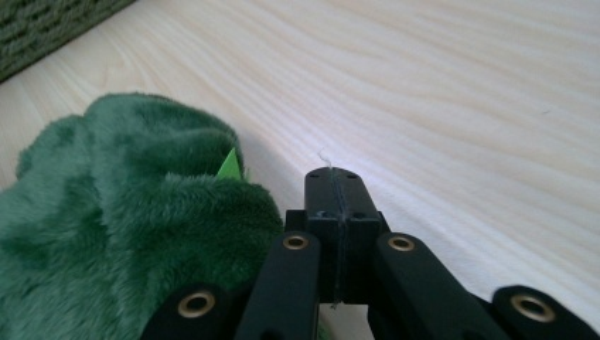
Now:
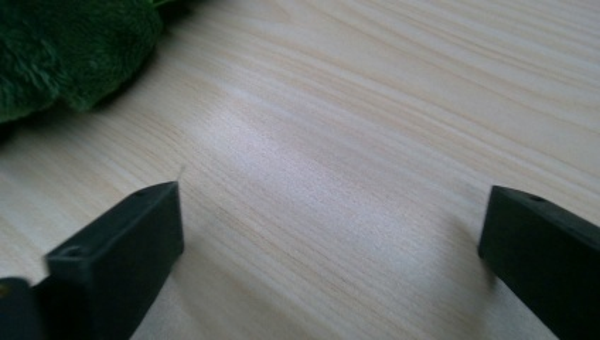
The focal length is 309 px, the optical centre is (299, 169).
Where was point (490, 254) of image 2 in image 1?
on the gripper
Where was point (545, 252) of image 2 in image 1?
on the gripper
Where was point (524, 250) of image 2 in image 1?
on the gripper
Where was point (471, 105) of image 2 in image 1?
out of view
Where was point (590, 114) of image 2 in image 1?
out of view
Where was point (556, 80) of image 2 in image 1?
out of view
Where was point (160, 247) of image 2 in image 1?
on the gripper
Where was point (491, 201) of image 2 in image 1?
on the gripper
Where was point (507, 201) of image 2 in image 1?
on the gripper
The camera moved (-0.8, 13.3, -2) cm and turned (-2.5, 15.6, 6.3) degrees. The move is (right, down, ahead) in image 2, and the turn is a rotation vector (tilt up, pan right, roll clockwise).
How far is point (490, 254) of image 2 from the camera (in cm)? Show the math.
In image 1: it moves with the camera, so can't triangulate
Depth ~ 8.6 cm
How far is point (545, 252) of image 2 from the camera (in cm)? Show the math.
In image 1: it moves with the camera, so can't triangulate
Depth ~ 6.5 cm
